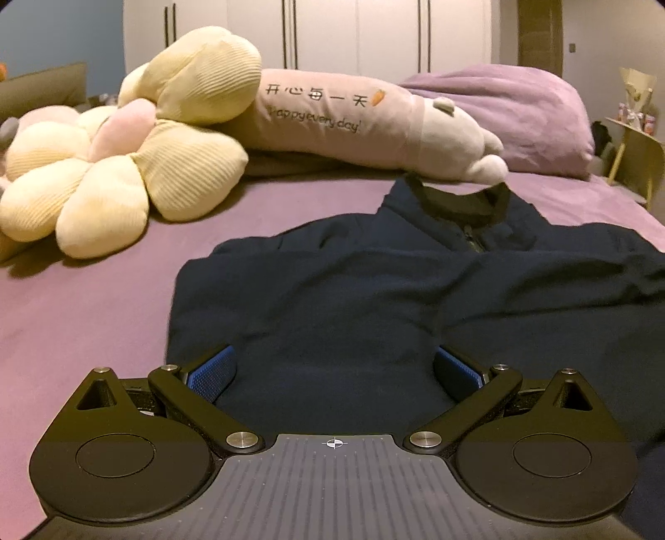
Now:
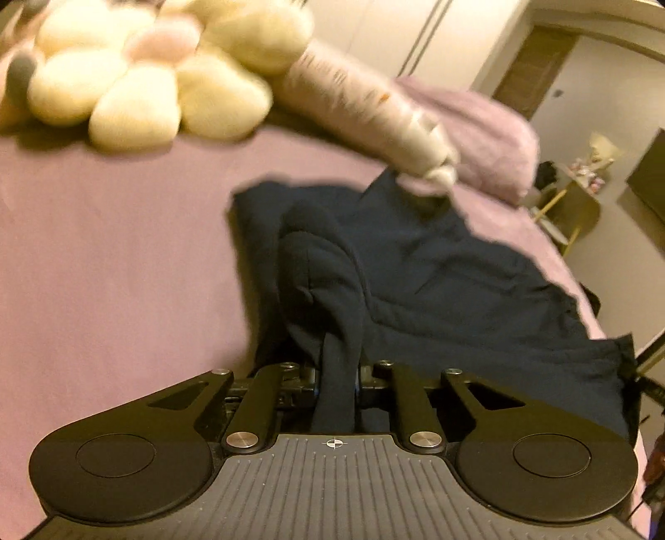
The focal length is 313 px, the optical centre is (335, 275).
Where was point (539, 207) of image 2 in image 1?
[605, 174]
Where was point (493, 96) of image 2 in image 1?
hidden
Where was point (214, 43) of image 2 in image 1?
[165, 114]
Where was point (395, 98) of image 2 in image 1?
[393, 92]
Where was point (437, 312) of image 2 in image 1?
hidden
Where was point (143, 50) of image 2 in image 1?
[101, 148]
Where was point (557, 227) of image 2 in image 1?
[630, 189]
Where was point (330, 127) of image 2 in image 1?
[331, 156]
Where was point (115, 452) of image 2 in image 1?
on the gripper
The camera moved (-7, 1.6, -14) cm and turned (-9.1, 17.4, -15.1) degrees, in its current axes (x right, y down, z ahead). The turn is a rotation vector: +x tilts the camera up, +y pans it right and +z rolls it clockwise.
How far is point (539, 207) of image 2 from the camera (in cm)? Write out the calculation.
Match in image 1: (605, 174)
Lens distortion: too large to triangulate
Depth by eye: about 194.1 cm
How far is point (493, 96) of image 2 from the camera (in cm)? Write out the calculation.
Match in image 1: hidden, so can't triangulate
Depth by eye: about 297.8 cm
